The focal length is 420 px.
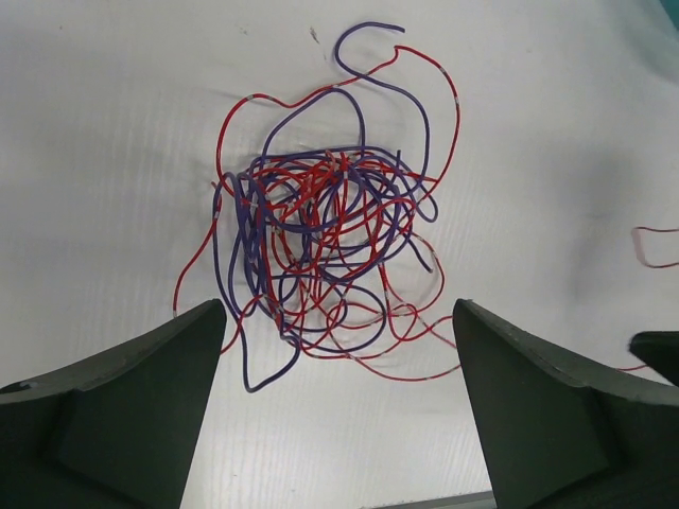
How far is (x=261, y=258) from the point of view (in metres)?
0.209

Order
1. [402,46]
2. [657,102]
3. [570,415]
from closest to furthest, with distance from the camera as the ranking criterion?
[570,415]
[402,46]
[657,102]

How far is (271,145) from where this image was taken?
201 mm

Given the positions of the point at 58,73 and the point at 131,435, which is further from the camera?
the point at 58,73

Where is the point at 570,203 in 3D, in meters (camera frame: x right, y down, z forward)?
(0.155, -0.040, 0.281)

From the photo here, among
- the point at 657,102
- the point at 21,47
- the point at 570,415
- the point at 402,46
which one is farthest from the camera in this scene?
the point at 657,102

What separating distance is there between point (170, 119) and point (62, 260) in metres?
0.077

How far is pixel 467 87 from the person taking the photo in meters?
0.234

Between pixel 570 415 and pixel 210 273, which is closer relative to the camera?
pixel 570 415

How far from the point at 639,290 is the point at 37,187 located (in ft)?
1.312

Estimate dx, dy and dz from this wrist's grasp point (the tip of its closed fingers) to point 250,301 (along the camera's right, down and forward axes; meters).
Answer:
(-0.045, 0.004, 0.064)

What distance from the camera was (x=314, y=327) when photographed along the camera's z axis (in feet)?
0.754

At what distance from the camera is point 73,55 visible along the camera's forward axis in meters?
0.166

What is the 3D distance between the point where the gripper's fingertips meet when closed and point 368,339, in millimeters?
101

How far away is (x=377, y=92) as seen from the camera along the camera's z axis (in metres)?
0.215

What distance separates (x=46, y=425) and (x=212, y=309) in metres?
0.077

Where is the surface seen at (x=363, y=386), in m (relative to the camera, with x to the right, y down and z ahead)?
(0.013, 0.075, 0.250)

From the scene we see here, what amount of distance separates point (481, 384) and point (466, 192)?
0.154 meters

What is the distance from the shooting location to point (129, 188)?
0.600ft

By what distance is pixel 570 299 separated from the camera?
0.301m

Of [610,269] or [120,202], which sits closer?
[120,202]

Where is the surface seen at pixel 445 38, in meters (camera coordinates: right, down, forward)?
(0.056, -0.120, 0.223)

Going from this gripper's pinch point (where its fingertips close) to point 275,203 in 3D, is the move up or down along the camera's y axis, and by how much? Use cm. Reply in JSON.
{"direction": "up", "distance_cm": 4.6}

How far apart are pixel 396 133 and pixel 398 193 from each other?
0.032 meters

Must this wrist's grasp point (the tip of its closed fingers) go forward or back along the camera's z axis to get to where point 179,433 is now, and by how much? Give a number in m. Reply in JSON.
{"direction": "back", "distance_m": 0.041}

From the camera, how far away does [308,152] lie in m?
0.208
